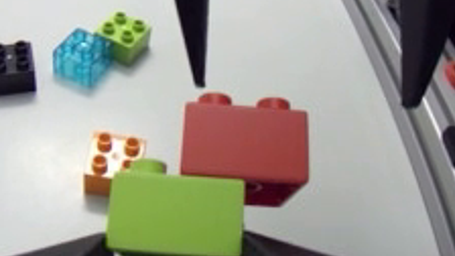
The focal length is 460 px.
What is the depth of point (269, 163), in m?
0.114
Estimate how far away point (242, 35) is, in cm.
38.3
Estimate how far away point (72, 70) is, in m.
0.313
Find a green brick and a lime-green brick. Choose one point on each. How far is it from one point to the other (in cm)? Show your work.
Green brick: pixel (175, 222), depth ≈ 10.8 cm
Lime-green brick: pixel (124, 31), depth ≈ 32.7 cm
Offset across the image ≈ 9.4 cm
Depth offset = 32.7 − 10.8 = 21.9 cm
Total distance = √(offset across the image² + depth offset²) = √(9.4² + 21.9²) = 23.8 cm
